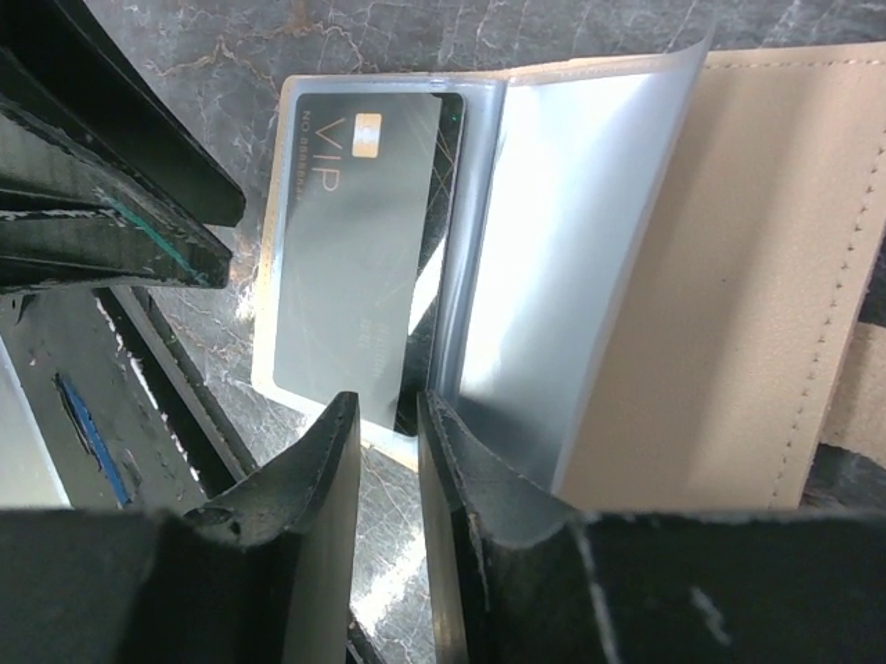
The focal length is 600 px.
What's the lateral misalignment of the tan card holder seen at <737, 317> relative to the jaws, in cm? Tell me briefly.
It's 6.5cm to the right.
